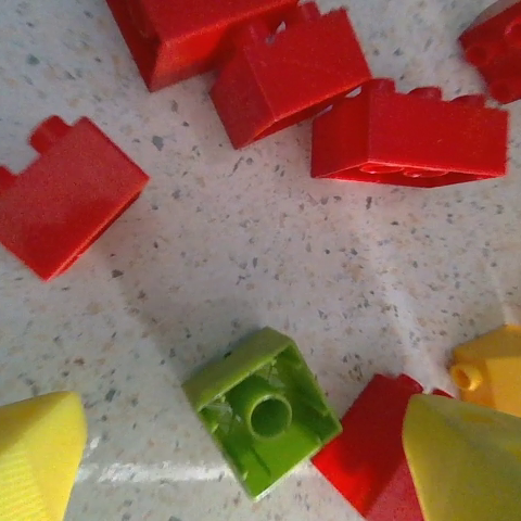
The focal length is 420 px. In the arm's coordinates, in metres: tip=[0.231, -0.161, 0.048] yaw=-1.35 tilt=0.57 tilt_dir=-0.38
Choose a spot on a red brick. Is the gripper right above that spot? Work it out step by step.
Red brick: pixel (367, 447)
Going straight down, the gripper lands at: (220, 390)
Offset right in the image ≈ 0.047 m
Offset up in the image ≈ -0.023 m
Image right, in the arm's axes = (cos(yaw), sin(yaw)) = (cos(-1.35), sin(-1.35)) = (0.219, -0.976)
Image up, in the arm's axes = (-sin(yaw), cos(yaw)) = (0.976, 0.219)
Move = offset right × image right + offset up × image up = 0.047 × (0.219, -0.976) + (-0.023) × (0.976, 0.219) = (-0.012, -0.051) m
New position = tip + move = (0.231, -0.161) + (-0.012, -0.051) = (0.219, -0.212) m
Length of the move = √((-0.012)² + (-0.051)²) = 0.052 m
Lined up (within 0.02 m)? 0.052 ≥ 0.02, so no
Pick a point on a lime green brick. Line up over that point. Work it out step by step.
Lime green brick: pixel (263, 409)
Going straight down, the gripper lands at: (220, 390)
Offset right in the image ≈ 0.014 m
Offset up in the image ≈ -0.008 m
Image right, in the arm's axes = (cos(yaw), sin(yaw)) = (cos(-1.35), sin(-1.35)) = (0.219, -0.976)
Image up, in the arm's axes = (-sin(yaw), cos(yaw)) = (0.976, 0.219)
Move = offset right × image right + offset up × image up = 0.014 × (0.219, -0.976) + (-0.008) × (0.976, 0.219) = (-0.005, -0.015) m
New position = tip + move = (0.231, -0.161) + (-0.005, -0.015) = (0.226, -0.176) m
Length of the move = √((-0.005)² + (-0.015)²) = 0.016 m
Lined up to begin with (within 0.02 m)? 0.016 < 0.02, so yes
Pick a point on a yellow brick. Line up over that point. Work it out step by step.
Yellow brick: pixel (520, 376)
Going straight down, the gripper lands at: (220, 390)
Offset right in the image ≈ 0.102 m
Offset up in the image ≈ -0.005 m, ignoring height (the point only appears above the landing spot because of the viewpoint)
Image right, in the arm's axes = (cos(yaw), sin(yaw)) = (cos(-1.35), sin(-1.35)) = (0.219, -0.976)
Image up, in the arm's axes = (-sin(yaw), cos(yaw)) = (0.976, 0.219)
Move = offset right × image right + offset up × image up = 0.102 × (0.219, -0.976) + (-0.005) × (0.976, 0.219) = (0.017, -0.101) m
New position = tip + move = (0.231, -0.161) + (0.017, -0.101) = (0.248, -0.262) m
Length of the move = √(0.017² + (-0.101)²) = 0.102 m
Lined up to begin with (within 0.02 m)? 0.102 ≥ 0.02, so no
